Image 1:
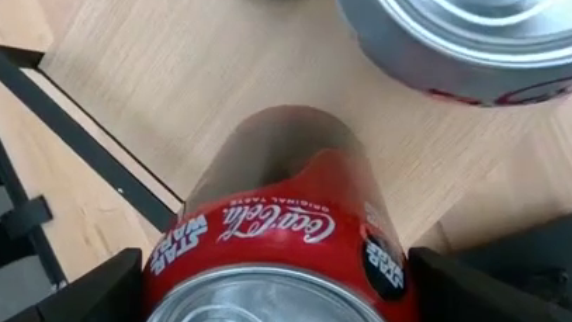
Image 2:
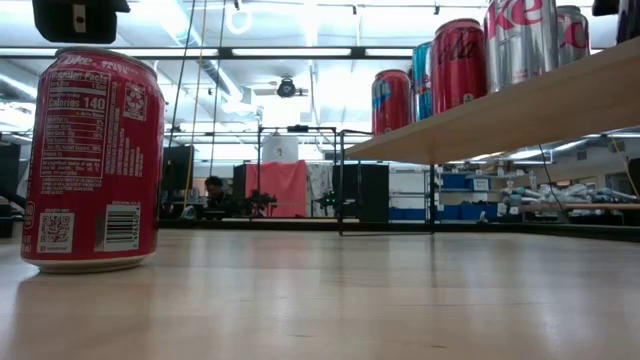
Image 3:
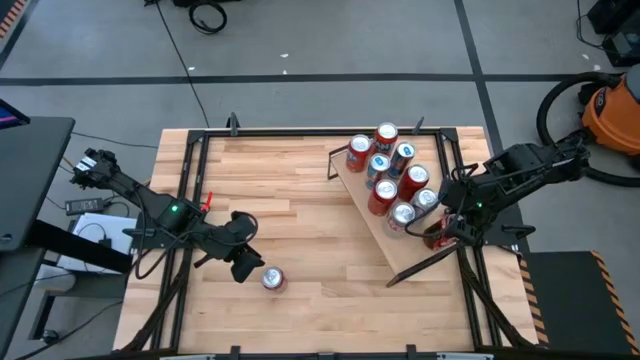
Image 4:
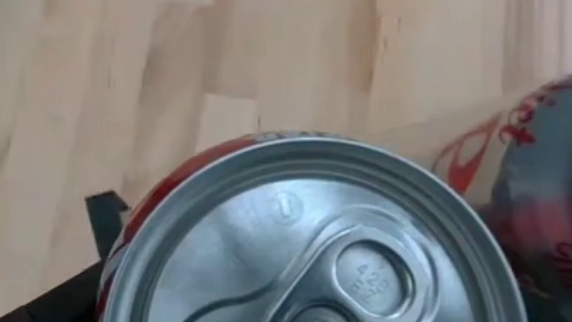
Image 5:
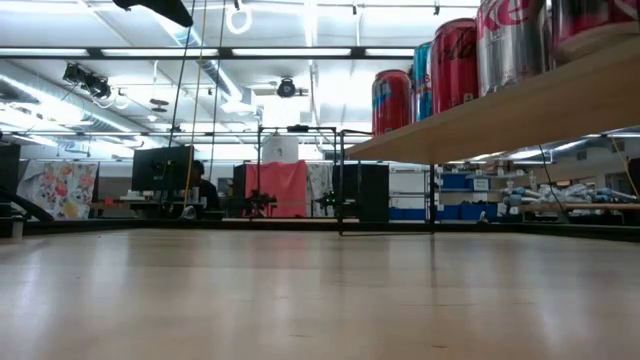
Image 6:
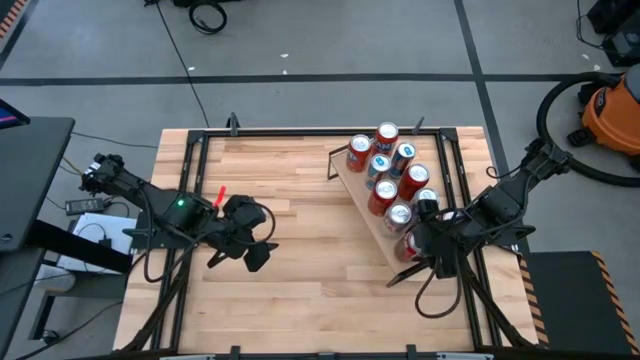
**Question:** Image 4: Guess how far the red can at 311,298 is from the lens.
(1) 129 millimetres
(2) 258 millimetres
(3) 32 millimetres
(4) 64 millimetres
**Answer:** (4) 64 millimetres

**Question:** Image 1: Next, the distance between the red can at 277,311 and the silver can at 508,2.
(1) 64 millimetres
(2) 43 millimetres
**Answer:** (1) 64 millimetres

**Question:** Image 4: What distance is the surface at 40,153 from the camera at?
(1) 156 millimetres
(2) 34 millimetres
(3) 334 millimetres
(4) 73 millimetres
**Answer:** (3) 334 millimetres

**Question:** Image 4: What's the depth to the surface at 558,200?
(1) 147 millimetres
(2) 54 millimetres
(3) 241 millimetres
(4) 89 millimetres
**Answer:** (4) 89 millimetres

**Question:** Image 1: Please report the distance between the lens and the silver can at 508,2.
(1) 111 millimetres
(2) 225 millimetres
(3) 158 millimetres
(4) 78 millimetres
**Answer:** (4) 78 millimetres

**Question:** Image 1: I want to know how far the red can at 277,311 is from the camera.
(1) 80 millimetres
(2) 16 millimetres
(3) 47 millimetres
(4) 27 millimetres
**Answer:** (1) 80 millimetres

